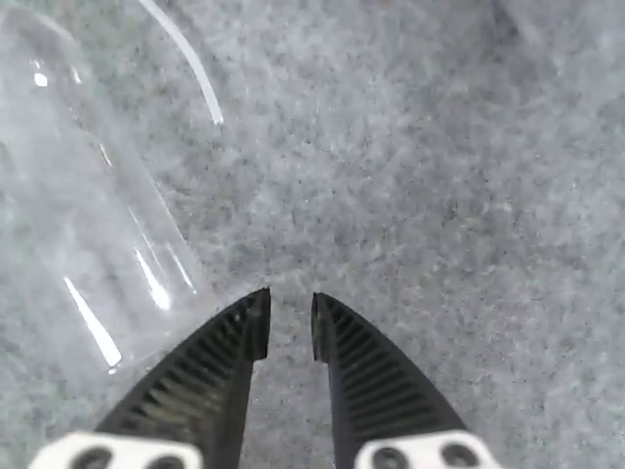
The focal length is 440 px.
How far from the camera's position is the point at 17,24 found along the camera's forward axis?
13.3 cm

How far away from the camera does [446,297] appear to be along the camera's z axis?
0.155 m

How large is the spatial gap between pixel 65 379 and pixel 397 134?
13.5 cm

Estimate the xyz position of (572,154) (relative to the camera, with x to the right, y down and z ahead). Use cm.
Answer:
(8.8, -2.8, 15.5)

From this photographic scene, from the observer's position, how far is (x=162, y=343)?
14.5cm

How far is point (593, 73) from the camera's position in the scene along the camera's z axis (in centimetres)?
15.2

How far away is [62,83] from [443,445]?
0.143 metres

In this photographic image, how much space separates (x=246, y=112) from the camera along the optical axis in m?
0.142

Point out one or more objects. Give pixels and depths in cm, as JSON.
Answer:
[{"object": "bottle", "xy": [88, 224], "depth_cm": 14.0}]

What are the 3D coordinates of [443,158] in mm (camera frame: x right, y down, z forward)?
(42, -26, 150)

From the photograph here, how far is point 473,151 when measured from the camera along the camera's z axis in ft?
0.494

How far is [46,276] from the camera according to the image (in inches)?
5.50

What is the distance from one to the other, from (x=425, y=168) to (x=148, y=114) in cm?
9.1

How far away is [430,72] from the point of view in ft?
0.481

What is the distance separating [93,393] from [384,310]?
10.0cm
